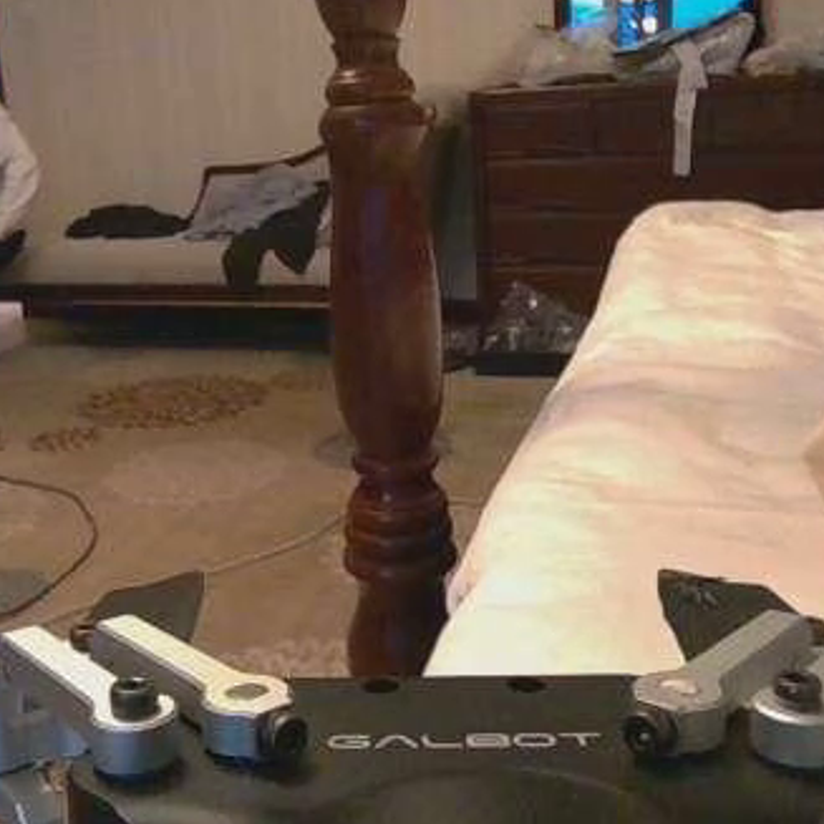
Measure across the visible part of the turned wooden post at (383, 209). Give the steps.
True size ≈ 8.4 cm
Opposite edges: (334, 213), (429, 207)
Size in pixels = √((429 − 334)² + (213 − 207)²) = 95 px
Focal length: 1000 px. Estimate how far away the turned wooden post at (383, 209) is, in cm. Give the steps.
Distance from the camera = focal length × true size / size in pixels = 1000 × 8.4 / 95 = 88.4 cm
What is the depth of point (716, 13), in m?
3.465
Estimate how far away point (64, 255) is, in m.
3.682
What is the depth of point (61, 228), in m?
4.463
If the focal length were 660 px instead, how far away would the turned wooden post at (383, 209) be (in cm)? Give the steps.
Distance from the camera = focal length × true size / size in pixels = 660 × 8.4 / 95 = 58.4 cm
